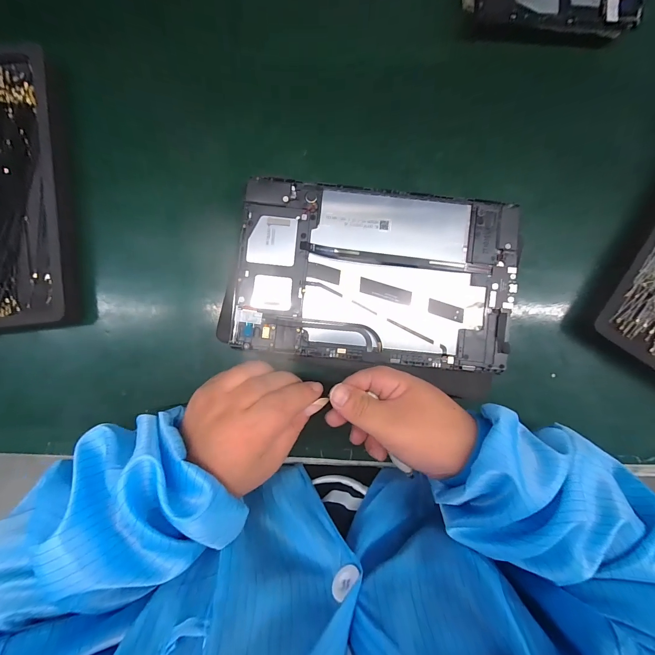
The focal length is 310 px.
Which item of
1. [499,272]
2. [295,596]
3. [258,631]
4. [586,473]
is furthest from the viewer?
[499,272]

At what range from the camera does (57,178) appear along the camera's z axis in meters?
0.279

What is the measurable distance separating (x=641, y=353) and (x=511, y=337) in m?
0.109

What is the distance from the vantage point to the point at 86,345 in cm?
29.1

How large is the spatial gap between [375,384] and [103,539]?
190 mm

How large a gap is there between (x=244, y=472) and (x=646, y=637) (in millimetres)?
233

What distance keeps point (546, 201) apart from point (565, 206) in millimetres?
27

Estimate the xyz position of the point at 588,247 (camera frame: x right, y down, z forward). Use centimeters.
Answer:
(27.1, -8.3, 32.7)

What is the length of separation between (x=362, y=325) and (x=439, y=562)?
0.177 m

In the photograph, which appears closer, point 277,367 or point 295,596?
point 295,596

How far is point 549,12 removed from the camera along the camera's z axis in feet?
0.940

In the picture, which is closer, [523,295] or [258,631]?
[258,631]

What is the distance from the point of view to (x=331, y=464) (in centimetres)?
29.6

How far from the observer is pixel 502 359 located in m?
0.274

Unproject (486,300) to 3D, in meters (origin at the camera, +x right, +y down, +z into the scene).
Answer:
(0.139, -0.024, 0.275)

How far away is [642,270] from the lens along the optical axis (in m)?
0.289

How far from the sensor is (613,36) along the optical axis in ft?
0.992

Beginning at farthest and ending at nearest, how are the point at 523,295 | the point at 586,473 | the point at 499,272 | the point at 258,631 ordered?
the point at 523,295
the point at 499,272
the point at 586,473
the point at 258,631

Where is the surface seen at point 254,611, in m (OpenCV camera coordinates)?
(-0.041, 0.158, 0.175)

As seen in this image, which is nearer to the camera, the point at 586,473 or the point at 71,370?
the point at 586,473

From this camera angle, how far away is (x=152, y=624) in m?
0.175

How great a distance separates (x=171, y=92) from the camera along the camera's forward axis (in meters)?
0.308

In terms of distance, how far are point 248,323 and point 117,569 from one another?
17.7 cm
